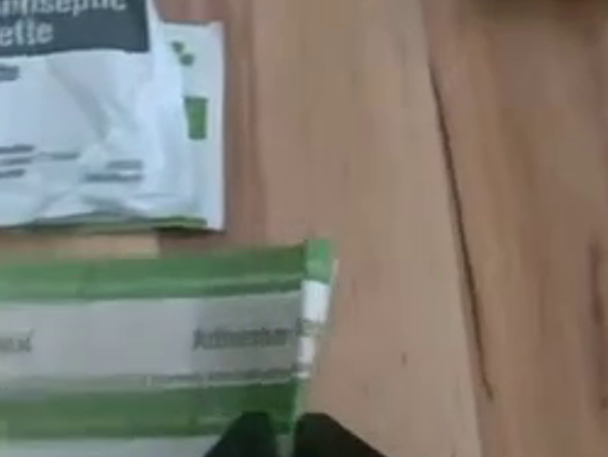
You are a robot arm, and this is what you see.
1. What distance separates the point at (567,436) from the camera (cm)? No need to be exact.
9 centimetres
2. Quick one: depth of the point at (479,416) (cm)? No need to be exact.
10 centimetres
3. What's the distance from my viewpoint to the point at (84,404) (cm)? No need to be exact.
10 centimetres
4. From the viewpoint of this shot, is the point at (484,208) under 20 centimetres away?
yes
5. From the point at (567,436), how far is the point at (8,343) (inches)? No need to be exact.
3 inches
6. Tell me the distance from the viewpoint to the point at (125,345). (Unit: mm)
98 millimetres
